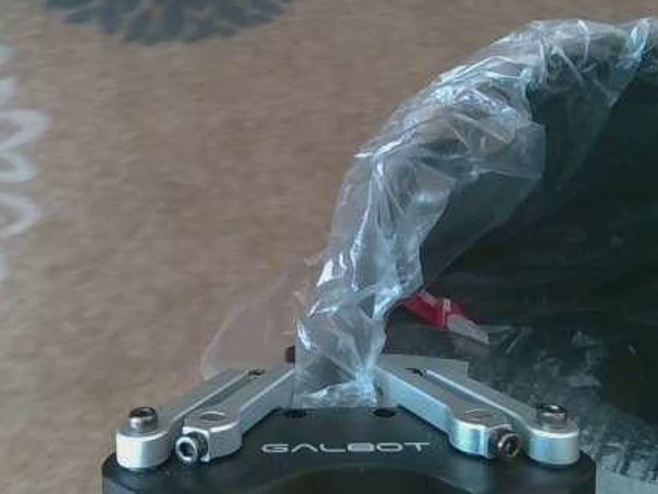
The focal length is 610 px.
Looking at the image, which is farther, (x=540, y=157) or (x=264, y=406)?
(x=540, y=157)

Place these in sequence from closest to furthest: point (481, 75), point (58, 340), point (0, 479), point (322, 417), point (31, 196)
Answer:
point (322, 417) → point (481, 75) → point (0, 479) → point (58, 340) → point (31, 196)

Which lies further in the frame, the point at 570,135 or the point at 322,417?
the point at 570,135

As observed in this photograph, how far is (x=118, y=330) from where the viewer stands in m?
0.488

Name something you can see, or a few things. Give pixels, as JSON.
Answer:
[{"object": "red scrap", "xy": [441, 311]}, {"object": "clear plastic bag", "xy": [415, 222]}, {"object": "trash bin", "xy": [633, 238]}]

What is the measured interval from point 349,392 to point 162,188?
0.434 m

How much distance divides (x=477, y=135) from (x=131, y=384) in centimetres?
38.5

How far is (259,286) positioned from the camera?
0.525 meters

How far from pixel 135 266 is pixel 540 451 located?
443 millimetres

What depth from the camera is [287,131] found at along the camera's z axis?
1.953 feet

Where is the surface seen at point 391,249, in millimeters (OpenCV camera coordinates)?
(15, 0, 152)

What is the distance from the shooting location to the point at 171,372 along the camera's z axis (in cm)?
48.2

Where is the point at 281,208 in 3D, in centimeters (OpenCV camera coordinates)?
(-4.4, -3.5, 55.9)

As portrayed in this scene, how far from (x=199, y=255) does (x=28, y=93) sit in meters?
0.239

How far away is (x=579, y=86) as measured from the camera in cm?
19.5

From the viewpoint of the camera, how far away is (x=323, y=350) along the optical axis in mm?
148

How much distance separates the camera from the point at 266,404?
14.2cm

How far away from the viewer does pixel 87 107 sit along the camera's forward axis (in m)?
0.570
